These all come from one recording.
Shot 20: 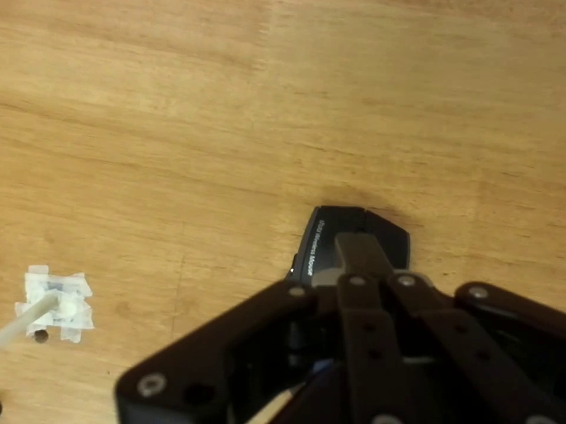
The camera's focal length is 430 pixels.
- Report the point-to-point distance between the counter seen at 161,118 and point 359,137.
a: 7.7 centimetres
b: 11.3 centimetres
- b
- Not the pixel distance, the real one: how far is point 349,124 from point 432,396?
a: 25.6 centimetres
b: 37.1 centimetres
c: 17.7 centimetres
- c
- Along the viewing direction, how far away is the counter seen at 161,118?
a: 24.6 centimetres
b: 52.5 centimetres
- a
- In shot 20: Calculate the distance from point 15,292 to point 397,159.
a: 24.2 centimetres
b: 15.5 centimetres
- a
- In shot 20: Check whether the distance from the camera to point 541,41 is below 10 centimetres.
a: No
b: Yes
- a
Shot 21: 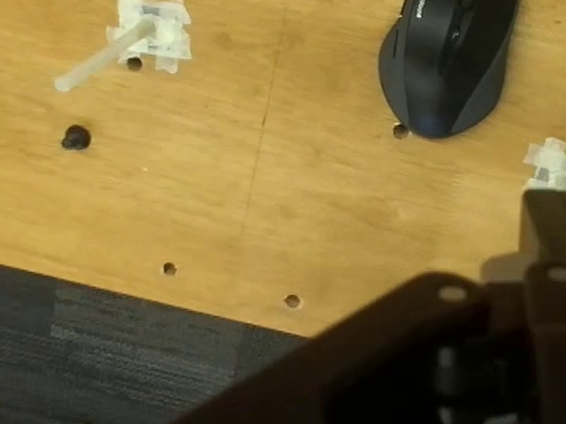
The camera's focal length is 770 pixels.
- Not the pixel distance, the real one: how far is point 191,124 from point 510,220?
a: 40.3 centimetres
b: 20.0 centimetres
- b
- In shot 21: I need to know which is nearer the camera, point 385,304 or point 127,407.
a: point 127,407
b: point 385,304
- b
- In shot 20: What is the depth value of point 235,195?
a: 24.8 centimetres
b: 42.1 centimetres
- a
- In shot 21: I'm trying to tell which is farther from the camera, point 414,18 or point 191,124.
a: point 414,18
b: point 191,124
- b
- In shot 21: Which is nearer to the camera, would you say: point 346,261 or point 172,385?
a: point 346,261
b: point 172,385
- a
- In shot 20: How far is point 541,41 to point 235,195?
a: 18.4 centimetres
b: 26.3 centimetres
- a
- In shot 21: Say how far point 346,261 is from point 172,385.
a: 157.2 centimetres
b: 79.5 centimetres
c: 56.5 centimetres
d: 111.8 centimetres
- d
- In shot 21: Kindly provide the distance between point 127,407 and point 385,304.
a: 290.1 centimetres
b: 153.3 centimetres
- b
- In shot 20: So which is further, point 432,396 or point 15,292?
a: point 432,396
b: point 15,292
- b
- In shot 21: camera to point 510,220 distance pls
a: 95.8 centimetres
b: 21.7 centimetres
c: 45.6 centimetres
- c
